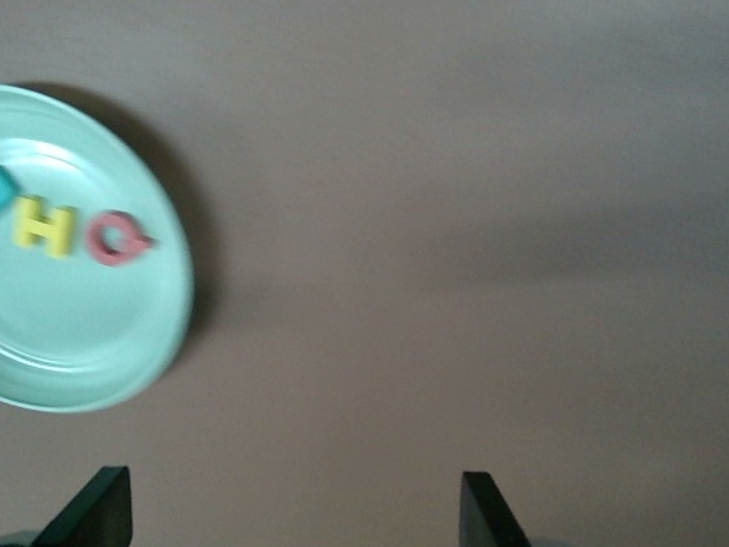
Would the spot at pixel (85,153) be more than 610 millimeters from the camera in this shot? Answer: no
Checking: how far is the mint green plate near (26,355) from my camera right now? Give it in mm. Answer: 352
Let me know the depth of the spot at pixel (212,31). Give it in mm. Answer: 293
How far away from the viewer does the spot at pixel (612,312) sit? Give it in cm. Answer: 34.2
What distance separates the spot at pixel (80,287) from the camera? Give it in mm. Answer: 338
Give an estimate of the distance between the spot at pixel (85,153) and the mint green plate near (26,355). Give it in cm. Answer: 14.5
